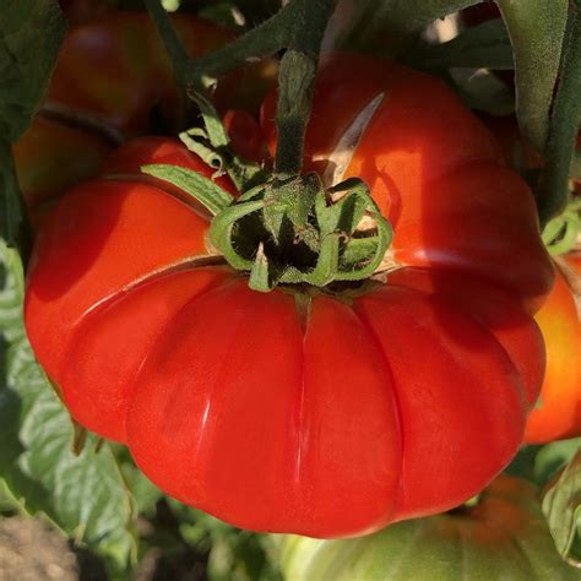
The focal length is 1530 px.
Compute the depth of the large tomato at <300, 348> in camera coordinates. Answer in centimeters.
Estimated at 34.0 centimeters.

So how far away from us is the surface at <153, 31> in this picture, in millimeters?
I'd say 406 millimeters.

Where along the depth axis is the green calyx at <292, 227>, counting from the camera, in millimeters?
344 millimeters.

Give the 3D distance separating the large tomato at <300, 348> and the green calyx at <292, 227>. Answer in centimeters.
~2.8 centimeters

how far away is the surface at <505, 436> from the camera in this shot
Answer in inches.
Close to 14.0 inches.

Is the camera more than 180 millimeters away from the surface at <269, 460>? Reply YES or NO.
YES

